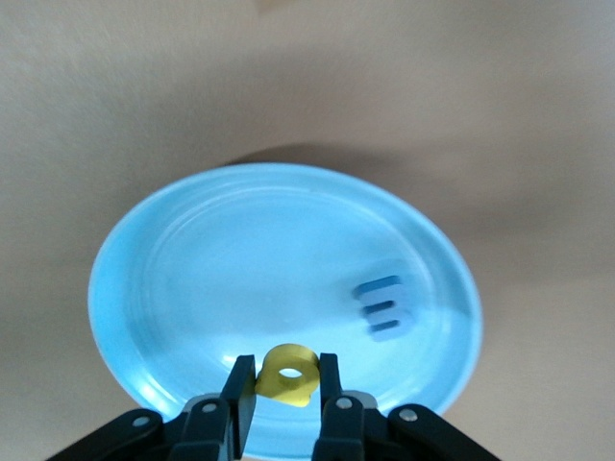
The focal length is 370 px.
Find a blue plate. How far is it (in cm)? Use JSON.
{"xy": [253, 258], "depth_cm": 19.0}
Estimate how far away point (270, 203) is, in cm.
17.2
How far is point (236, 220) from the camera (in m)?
0.179
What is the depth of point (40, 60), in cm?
15.7
